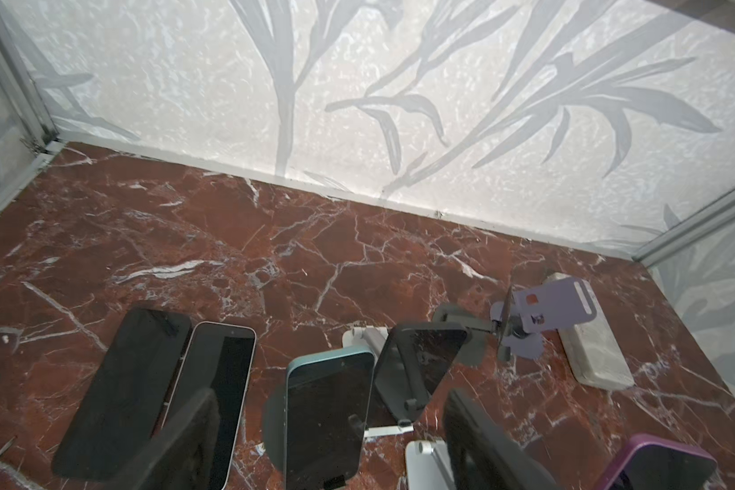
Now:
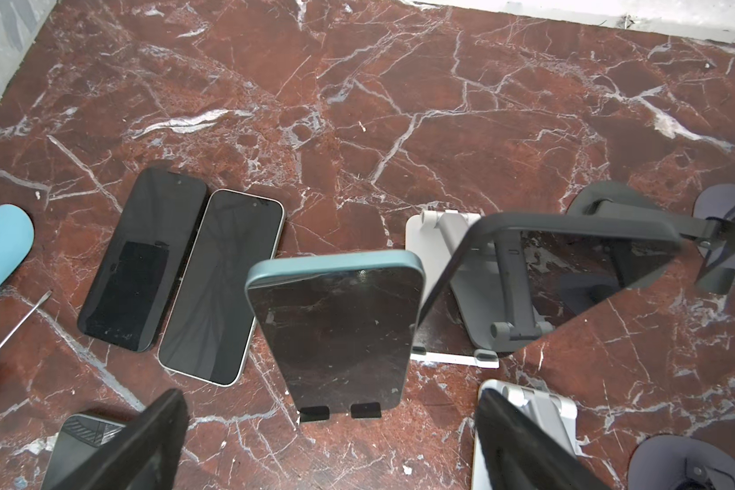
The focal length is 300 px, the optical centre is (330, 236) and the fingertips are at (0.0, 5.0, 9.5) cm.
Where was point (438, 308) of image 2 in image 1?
[370, 399]
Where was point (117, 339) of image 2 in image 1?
[98, 473]
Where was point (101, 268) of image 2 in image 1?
[83, 403]
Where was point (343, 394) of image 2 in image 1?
[320, 472]
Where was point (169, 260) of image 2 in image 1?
[156, 387]
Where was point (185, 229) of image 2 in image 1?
[172, 358]
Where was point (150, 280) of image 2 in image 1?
[137, 408]
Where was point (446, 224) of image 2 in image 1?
[368, 334]
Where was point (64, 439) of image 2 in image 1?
out of view
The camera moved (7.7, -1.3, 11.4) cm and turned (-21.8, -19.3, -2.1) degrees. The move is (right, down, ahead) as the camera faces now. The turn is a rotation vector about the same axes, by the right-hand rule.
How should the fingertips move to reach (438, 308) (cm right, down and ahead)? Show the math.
In image 1: (370, 399)
Lens distortion: small, but non-square pixels can throw off triangulation
Depth by eye ≈ 15.8 cm
Right of the camera ≈ 5.7 cm
Down from the camera ≈ 3.5 cm
From the fingertips = (right, down, depth) - fingertips = (5.7, 3.5, 15.8) - (0.0, 5.0, 9.5) = (5.7, -1.5, 6.3) cm
Between the fingers? no
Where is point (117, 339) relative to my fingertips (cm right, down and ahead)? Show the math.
In image 1: (98, 473)
Lens distortion: small
With the camera's turn undone = (98, 473) rotated by (21.8, 19.3, 2.1) degrees = (249, 300)
Parallax in x = 249 - 117 = 132 px
Pixels from centre = 249 - 330 = -81 px
Depth = (focal length × move right - pixels from centre × move ahead) / parallax = (300 × 7.7 - (-81) × 11.4) / 132 = (2310 - (-923.4)) / 132 = 3233.4 / 132 = 24.5 cm
Right of the camera ≈ -17.5 cm
Down from the camera ≈ 7.9 cm
From the fingertips = (right, down, depth) - fingertips = (-17.5, 7.9, 24.5) - (0.0, 5.0, 9.5) = (-17.5, 2.9, 15.0) cm
Between the fingers? no
